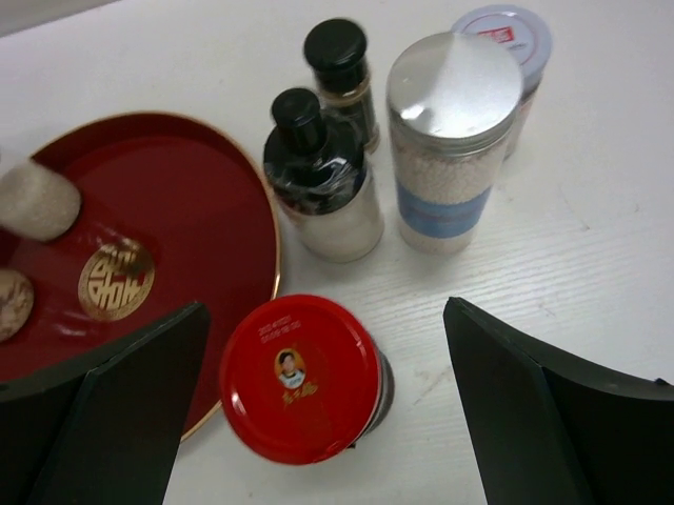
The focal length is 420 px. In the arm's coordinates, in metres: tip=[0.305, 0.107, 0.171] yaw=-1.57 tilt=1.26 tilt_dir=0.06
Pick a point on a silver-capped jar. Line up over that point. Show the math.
Silver-capped jar: pixel (455, 84)
Going straight down, the gripper lands at: (375, 362)
Gap right in the image ≈ 0.057 m
Gap up in the image ≈ 0.095 m
Image right, in the arm's axes = (cos(yaw), sin(yaw)) = (cos(-1.57), sin(-1.57)) = (0.001, -1.000)
Image up, in the arm's axes = (-sin(yaw), cos(yaw)) = (1.000, 0.001)
Move = gap right × image right + gap up × image up = 0.057 × (0.001, -1.000) + 0.095 × (1.000, 0.001) = (0.095, -0.057) m
Target = tip + move = (0.305, 0.107) + (0.095, -0.057) = (0.400, 0.050) m
Length of the move = √(0.095² + (-0.057)²) = 0.111 m
Lined up to begin with (within 0.02 m)? 0.111 ≥ 0.02, so no
